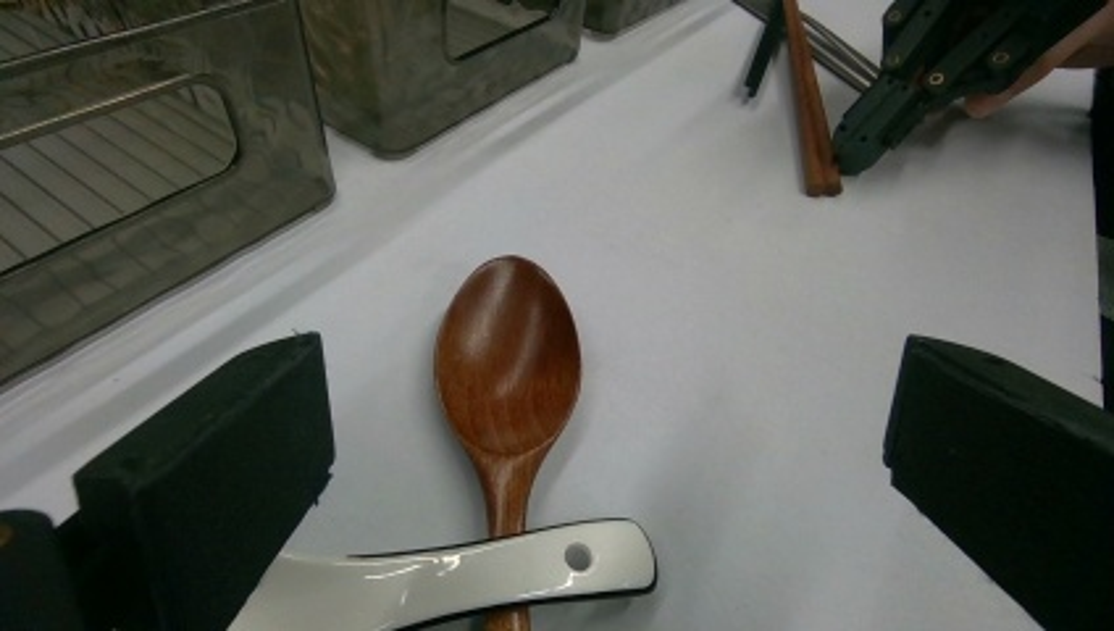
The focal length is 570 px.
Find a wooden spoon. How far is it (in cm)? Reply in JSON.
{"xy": [508, 348], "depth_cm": 16.7}
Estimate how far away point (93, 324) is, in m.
0.165
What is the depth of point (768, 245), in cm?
23.3
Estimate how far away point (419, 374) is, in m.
0.173
